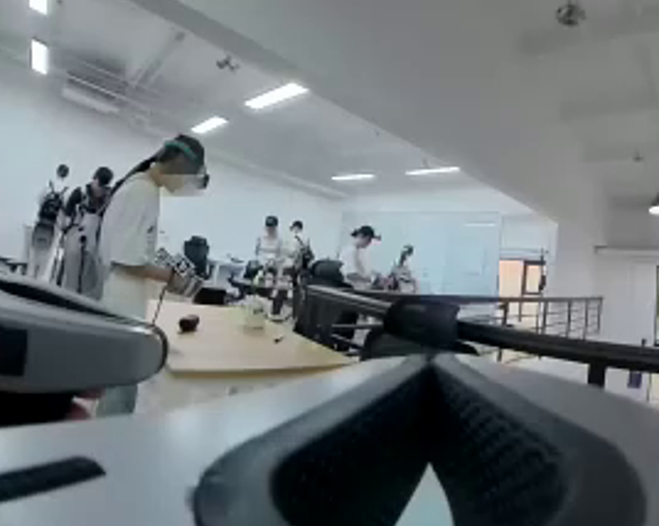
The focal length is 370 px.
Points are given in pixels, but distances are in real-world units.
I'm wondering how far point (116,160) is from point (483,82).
6.17 meters.
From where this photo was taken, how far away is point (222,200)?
7.51 meters.
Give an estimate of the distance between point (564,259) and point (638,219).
2.05 meters.
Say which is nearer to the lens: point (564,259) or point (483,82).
Point (483,82).
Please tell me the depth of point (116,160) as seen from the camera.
6.28 meters.
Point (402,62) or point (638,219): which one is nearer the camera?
Point (402,62).
